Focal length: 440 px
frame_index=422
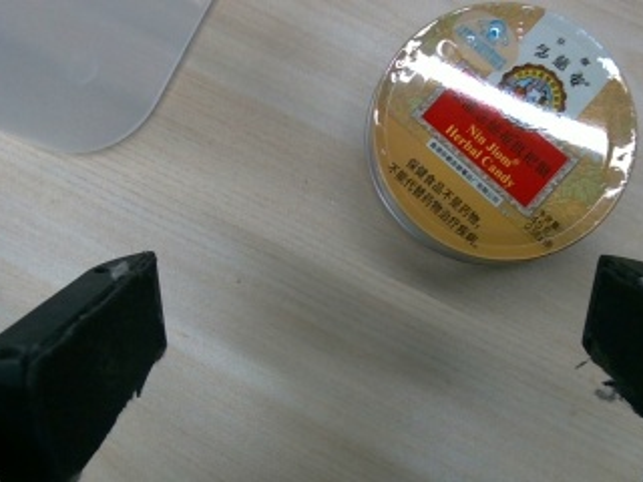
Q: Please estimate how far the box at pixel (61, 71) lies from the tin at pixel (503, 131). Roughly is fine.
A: 139 millimeters
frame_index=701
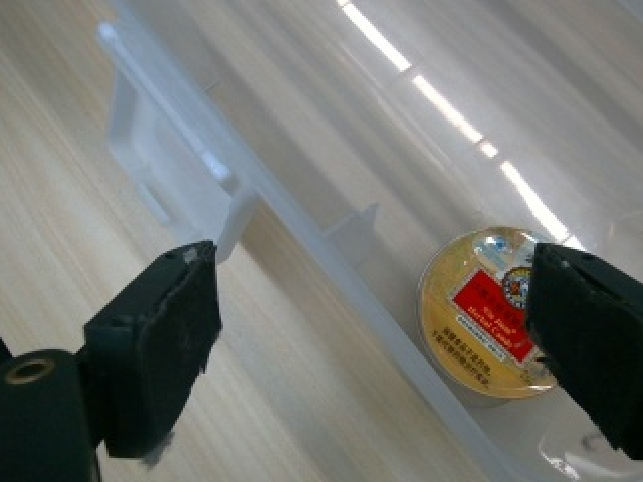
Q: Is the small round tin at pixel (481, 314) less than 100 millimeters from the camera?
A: no
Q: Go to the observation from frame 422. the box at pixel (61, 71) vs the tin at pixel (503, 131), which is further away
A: the box
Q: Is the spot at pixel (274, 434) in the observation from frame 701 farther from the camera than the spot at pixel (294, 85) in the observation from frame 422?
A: yes
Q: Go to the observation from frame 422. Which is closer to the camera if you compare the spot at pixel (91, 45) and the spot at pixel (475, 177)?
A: the spot at pixel (475, 177)
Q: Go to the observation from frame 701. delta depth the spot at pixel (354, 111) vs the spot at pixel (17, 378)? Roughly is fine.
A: 161 millimeters
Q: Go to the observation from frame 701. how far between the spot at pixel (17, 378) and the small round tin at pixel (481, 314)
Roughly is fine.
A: 155 millimeters
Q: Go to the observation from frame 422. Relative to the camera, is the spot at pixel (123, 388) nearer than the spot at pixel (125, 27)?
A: yes
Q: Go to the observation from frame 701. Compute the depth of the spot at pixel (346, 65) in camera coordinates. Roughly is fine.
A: 227 millimeters
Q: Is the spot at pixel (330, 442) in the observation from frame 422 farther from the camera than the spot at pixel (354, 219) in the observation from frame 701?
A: no
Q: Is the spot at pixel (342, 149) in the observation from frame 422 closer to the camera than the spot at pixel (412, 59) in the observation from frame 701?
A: yes
